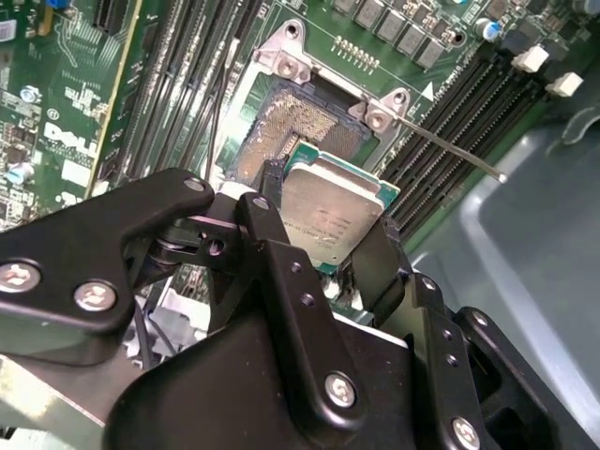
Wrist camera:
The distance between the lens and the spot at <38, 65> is 163 mm.
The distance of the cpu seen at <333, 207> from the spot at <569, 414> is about 95 mm.
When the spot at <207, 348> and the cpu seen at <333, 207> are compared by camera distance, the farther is the cpu seen at <333, 207>.
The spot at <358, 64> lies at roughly 161 mm from the camera.
